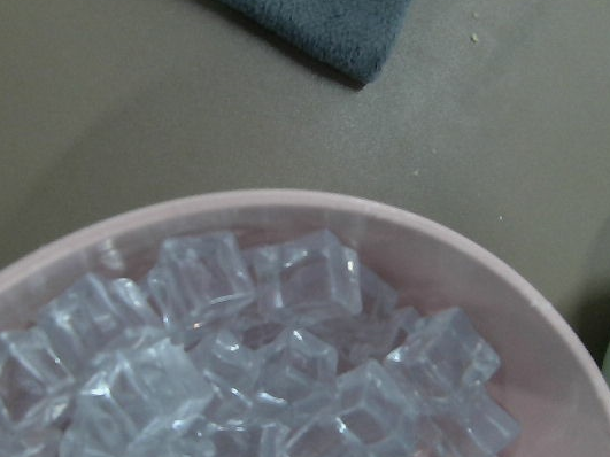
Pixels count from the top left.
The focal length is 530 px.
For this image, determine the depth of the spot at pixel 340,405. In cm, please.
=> Approximately 16.8 cm.
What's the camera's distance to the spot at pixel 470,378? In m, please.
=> Approximately 0.181 m.
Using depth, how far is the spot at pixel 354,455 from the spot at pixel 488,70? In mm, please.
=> Approximately 179 mm.
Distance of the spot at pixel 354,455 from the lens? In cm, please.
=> Approximately 16.6 cm.
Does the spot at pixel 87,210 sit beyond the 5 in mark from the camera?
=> Yep.
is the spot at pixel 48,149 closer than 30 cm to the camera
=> Yep.
